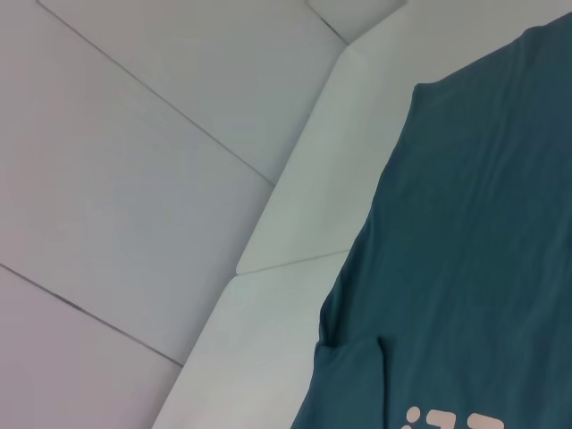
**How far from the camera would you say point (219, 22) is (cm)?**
about 98.5 cm

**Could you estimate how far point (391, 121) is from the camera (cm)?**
about 78.5 cm

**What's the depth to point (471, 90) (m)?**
about 0.660 m

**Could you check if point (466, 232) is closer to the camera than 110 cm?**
yes

